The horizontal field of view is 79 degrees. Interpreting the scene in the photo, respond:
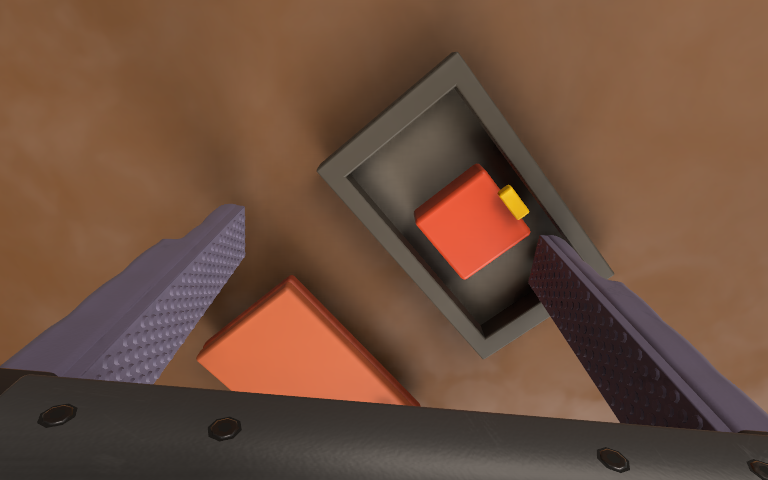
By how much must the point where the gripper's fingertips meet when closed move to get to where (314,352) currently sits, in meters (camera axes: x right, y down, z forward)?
(-0.036, 0.050, 0.010)

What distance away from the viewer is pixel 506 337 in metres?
0.22

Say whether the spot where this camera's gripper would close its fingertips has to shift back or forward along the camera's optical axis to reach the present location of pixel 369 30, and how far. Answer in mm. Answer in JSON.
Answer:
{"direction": "back", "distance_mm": 20}

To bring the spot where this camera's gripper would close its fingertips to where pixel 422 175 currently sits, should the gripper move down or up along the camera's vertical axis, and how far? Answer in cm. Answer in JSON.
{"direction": "up", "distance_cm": 3.1}

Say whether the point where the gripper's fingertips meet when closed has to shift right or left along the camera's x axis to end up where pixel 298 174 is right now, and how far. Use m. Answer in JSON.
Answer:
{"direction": "left", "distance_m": 0.042}

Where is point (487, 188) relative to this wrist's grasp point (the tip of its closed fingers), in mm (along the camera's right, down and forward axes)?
(39, -23, -19)

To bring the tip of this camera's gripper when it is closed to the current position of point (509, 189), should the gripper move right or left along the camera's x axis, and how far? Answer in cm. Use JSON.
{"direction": "right", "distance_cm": 4.7}

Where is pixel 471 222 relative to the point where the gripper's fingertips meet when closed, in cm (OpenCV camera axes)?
(3.3, -1.0, -1.3)

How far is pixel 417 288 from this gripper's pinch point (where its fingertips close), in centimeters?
3.4

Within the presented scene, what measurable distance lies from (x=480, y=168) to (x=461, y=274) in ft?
0.15

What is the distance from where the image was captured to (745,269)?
22.7 centimetres

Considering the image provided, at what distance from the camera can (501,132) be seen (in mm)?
185

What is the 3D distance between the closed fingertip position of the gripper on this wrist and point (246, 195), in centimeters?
7.0

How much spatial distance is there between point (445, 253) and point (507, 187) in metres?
0.04

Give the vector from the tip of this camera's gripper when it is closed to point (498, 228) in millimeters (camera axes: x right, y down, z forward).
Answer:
(45, -7, -12)

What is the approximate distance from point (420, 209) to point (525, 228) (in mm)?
45

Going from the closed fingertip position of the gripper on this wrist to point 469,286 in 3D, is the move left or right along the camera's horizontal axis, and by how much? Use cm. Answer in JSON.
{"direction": "right", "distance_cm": 3.8}

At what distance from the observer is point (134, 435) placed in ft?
0.22

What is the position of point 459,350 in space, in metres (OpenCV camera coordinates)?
(0.039, 0.058, 0.243)

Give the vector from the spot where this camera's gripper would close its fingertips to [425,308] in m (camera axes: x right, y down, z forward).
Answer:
(0.018, 0.032, 0.026)
